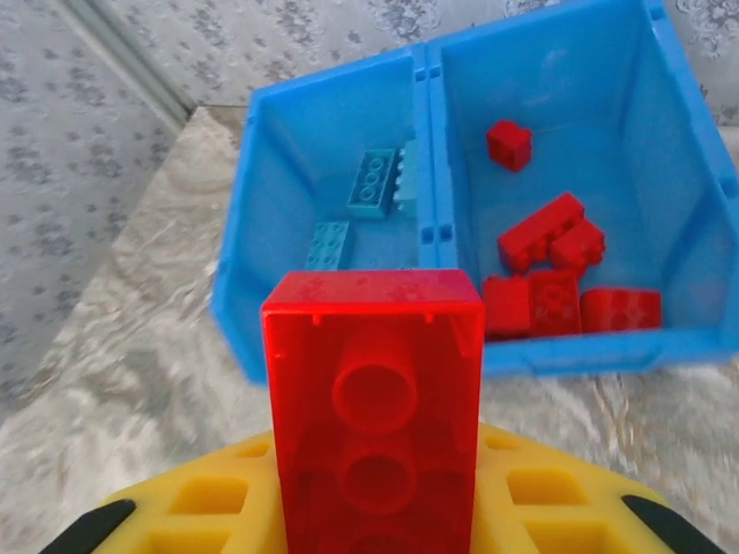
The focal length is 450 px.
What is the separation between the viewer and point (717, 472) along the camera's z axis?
10.32 inches

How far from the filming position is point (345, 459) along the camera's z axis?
0.215ft

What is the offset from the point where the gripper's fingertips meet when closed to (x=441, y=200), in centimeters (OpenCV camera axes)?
(4.1, -8.2, 17.8)

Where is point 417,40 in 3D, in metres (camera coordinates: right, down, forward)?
(0.042, -0.213, 0.404)

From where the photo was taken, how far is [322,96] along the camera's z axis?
0.371 m

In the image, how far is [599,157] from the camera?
0.370 meters

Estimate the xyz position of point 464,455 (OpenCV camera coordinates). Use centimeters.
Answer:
(1.4, 2.6, 6.5)

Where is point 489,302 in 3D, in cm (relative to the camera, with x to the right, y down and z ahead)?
(8.2, 1.8, 31.5)

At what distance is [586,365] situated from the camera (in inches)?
10.79

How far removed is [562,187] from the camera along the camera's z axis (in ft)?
1.213

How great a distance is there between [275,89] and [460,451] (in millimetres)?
369

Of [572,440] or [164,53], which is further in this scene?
[164,53]

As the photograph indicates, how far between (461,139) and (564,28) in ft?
0.362

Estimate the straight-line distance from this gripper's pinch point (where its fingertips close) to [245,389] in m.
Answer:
0.323

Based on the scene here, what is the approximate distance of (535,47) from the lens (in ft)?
1.070

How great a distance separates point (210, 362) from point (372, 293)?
38.7 cm

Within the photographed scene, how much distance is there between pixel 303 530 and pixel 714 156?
26.6 centimetres

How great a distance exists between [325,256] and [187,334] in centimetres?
16.4

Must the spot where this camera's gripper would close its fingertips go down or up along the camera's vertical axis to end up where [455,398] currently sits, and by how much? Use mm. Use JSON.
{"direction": "up", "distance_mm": 18}

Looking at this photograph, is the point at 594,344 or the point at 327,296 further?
the point at 594,344

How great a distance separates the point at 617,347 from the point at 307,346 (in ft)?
0.812

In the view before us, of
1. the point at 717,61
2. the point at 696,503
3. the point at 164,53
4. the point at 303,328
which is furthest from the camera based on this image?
the point at 164,53

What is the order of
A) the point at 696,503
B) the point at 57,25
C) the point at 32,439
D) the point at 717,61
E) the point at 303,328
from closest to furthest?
1. the point at 303,328
2. the point at 696,503
3. the point at 717,61
4. the point at 32,439
5. the point at 57,25

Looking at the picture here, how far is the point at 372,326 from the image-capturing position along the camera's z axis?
6.2 centimetres

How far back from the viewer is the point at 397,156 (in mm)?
416

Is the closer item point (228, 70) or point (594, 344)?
point (594, 344)

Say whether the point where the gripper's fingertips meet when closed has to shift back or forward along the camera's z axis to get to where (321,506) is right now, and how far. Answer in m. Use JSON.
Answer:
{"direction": "back", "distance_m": 0.025}
